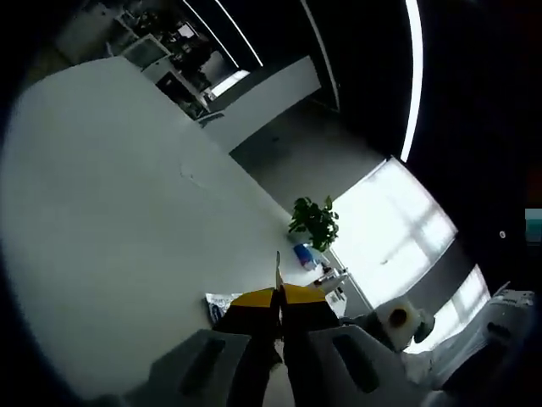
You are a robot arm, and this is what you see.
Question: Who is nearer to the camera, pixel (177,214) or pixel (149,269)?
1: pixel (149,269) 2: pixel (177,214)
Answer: 1

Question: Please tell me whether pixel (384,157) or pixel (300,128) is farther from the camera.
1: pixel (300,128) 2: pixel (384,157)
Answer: 1

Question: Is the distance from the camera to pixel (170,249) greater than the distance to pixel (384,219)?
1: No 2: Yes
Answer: 1

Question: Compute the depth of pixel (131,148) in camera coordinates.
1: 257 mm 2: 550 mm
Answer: 1

